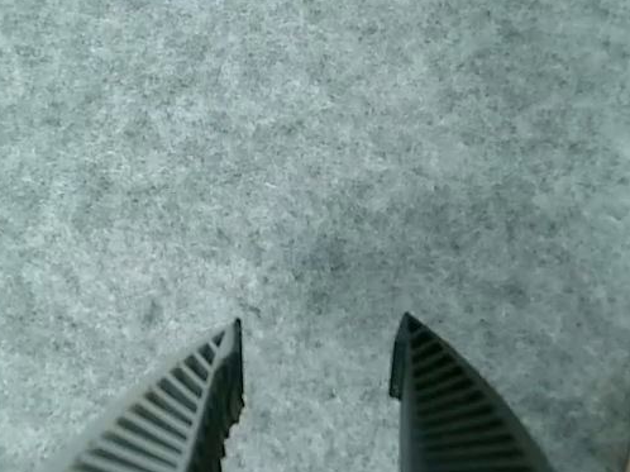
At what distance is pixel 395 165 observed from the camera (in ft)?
0.534

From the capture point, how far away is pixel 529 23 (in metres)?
0.165

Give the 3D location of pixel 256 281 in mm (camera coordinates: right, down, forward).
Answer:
(-17, 13, 161)

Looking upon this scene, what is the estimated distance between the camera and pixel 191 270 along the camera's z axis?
161 millimetres

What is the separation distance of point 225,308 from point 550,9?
12.4cm

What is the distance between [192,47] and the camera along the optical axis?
0.541 feet

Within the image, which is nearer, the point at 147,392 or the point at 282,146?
the point at 147,392

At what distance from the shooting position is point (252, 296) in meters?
0.160

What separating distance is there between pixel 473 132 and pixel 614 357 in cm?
7.4

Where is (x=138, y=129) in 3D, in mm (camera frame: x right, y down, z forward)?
(-50, -30, 164)

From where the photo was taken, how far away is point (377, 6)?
0.165 meters

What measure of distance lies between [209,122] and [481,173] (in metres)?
0.078

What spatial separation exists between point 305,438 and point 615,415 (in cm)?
8.6

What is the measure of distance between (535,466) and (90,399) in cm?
12.2

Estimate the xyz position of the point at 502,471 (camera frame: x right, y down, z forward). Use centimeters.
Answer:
(2.9, 3.6, 8.7)

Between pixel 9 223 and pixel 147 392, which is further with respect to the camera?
pixel 9 223

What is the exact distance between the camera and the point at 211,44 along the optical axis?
0.165 meters

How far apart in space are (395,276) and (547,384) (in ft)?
0.169

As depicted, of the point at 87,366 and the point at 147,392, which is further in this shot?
the point at 87,366

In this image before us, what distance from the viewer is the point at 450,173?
16.3 cm

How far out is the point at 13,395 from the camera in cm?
16.0
